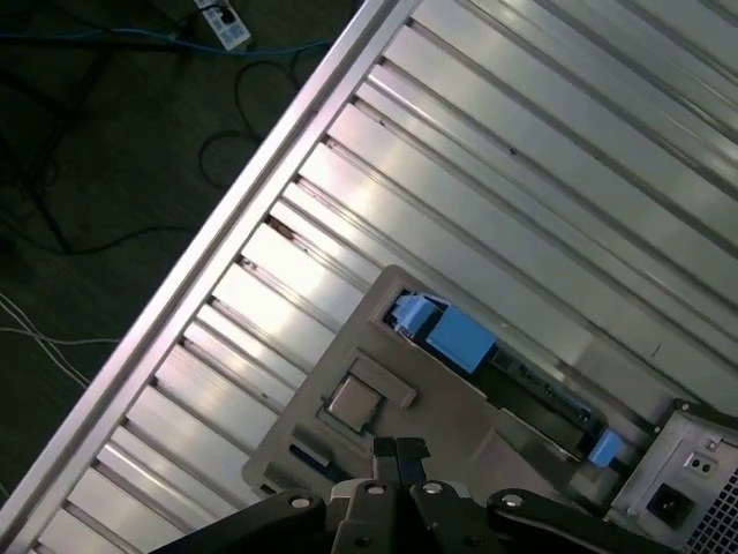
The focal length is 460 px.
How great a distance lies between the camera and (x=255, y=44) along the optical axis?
3.991 feet

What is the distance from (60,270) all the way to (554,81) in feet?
4.19

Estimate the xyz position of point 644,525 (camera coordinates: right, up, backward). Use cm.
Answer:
(20.6, -18.0, -33.6)

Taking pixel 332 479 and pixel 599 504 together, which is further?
pixel 599 504

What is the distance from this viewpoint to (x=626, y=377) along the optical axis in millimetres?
369

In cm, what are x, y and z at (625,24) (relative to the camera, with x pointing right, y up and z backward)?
(21.6, 21.4, -37.7)

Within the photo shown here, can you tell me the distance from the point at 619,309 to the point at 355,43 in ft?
1.00

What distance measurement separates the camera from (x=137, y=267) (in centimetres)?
120.4

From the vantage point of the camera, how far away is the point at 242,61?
121.2cm

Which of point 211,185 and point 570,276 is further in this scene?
point 211,185

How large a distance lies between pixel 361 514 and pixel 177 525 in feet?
1.10

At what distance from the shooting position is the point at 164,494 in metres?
0.36

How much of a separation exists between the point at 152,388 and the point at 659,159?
45.4 cm

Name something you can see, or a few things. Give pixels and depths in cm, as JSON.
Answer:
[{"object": "small square silver chip", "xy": [354, 398], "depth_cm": 35.0}, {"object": "disk", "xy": [460, 337], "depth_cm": 20.9}]

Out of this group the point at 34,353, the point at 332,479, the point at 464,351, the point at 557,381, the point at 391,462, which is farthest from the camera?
the point at 34,353

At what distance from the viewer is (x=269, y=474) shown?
34.1 centimetres

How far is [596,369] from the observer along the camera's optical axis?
369mm

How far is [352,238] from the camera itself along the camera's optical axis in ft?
1.22
